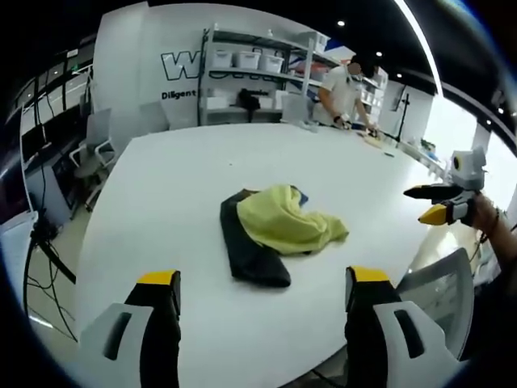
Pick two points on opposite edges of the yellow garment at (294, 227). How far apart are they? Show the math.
Real span ~ 18.5 cm
Opposite edges: (249, 196), (321, 247)
Apparent span = sqrt((321 - 249)**2 + (247 - 196)**2) = 88 px
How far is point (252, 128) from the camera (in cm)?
102.9
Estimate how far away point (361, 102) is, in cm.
139.9
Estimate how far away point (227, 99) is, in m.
2.115
